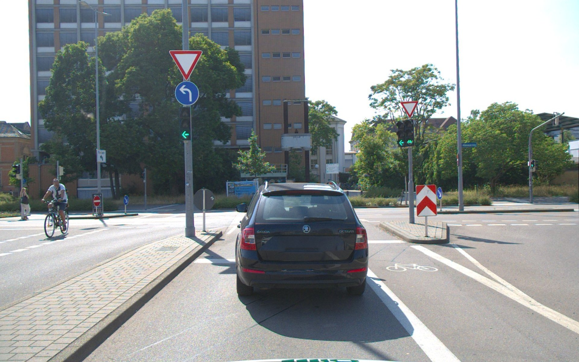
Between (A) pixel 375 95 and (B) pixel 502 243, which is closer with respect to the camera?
(B) pixel 502 243

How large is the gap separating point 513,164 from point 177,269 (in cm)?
4372

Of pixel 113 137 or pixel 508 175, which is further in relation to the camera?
pixel 508 175

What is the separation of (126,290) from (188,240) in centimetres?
526

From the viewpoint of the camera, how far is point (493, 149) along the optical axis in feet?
135

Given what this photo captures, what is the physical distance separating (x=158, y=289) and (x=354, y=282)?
8.97 ft

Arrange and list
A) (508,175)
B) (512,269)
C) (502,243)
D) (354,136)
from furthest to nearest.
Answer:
(354,136) > (508,175) > (502,243) > (512,269)

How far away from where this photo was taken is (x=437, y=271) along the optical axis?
8.18 meters

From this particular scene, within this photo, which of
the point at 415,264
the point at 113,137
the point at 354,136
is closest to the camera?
the point at 415,264

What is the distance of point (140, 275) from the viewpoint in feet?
24.0

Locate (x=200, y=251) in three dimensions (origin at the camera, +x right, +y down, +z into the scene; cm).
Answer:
(-193, 144, 1004)

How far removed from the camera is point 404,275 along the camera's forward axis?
25.8 ft

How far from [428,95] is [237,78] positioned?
25080 millimetres

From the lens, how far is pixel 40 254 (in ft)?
36.3

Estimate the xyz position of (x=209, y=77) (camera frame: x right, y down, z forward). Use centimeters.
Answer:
(-899, -1017, 5175)

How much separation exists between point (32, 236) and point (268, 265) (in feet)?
44.1

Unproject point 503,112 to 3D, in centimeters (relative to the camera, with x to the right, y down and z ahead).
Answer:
(1843, -545, 4287)

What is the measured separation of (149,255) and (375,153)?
6813 centimetres

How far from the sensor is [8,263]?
31.6ft

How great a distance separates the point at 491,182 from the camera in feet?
150

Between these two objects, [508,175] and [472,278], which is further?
[508,175]

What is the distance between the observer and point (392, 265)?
347 inches

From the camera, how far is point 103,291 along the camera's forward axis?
6251 millimetres
